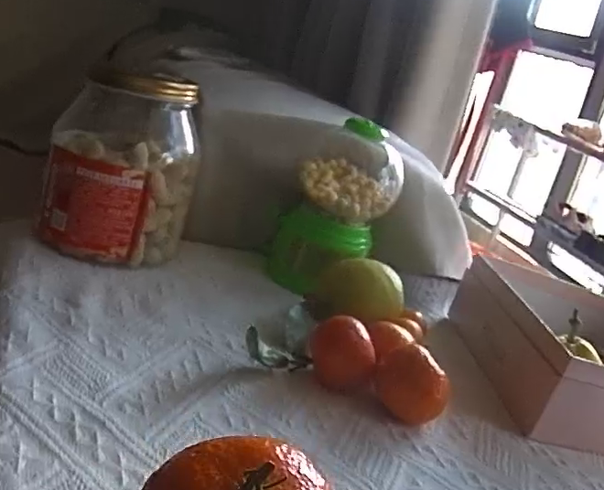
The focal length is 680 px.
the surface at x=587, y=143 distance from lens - 230.2 cm
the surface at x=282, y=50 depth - 113.3 cm
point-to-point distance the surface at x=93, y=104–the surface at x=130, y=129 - 3.5 cm
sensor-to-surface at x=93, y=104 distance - 48.9 cm
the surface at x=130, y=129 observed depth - 48.9 cm
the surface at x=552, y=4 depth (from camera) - 317.2 cm
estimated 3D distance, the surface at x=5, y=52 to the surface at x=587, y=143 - 197.1 cm
